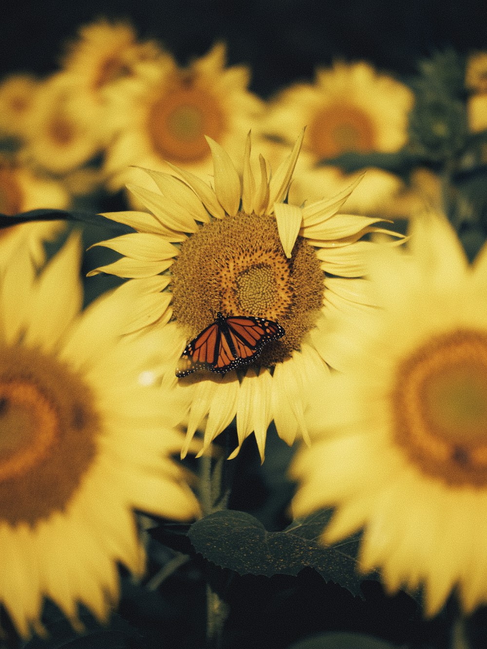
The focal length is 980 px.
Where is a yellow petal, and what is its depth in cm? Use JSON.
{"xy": [56, 296], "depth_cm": 70.5}
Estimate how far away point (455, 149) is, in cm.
126.6
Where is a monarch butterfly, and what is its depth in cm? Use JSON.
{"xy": [228, 343], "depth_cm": 74.3}
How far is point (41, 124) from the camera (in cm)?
180.7
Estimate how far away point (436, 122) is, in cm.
125.7
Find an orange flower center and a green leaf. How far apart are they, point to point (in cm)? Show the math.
Orange flower center: pixel (184, 123), depth ≈ 146.2 cm
Green leaf: pixel (275, 547), depth ≈ 72.1 cm
Offset in the image plane ≈ 47.7 cm
Depth offset = 146.2 − 72.1 = 74.1 cm
Straight-line distance = √(offset in the image plane² + depth offset²) = √(47.7² + 74.1²) = 88.1 cm
